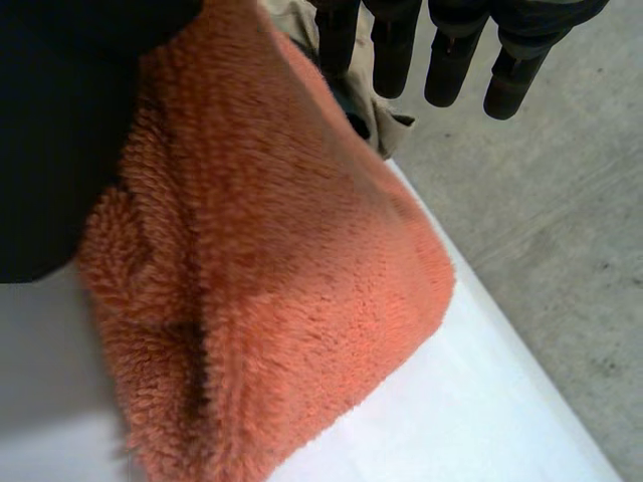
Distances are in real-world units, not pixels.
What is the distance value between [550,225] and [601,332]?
163 millimetres

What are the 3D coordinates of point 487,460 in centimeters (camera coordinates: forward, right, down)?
(21.4, 9.3, 12.2)

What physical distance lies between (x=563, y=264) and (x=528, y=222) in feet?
0.255

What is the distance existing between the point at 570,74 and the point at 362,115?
341 millimetres

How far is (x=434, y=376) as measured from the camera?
0.230 meters

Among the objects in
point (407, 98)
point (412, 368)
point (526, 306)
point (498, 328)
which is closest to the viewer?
point (412, 368)

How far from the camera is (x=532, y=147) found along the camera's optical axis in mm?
613

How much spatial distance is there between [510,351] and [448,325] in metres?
0.194

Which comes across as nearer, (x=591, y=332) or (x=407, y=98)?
(x=591, y=332)

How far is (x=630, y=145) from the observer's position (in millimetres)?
546

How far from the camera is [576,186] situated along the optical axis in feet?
1.889

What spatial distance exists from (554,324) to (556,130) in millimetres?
293

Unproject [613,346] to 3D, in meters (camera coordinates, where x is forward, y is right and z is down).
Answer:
(0.532, 0.401, 0.148)

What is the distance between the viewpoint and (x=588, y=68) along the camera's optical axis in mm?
583

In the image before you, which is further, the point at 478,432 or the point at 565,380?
the point at 565,380

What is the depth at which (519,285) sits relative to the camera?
0.601 meters

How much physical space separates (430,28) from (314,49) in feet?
1.201

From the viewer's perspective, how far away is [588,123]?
0.576 meters

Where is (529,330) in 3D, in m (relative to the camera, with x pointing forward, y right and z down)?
(0.587, 0.316, 0.139)

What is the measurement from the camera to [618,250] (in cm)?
54.0

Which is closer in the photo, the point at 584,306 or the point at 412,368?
the point at 412,368

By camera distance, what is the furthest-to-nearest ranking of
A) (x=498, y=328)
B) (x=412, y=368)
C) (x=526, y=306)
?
(x=526, y=306)
(x=498, y=328)
(x=412, y=368)

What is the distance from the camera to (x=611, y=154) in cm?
55.7
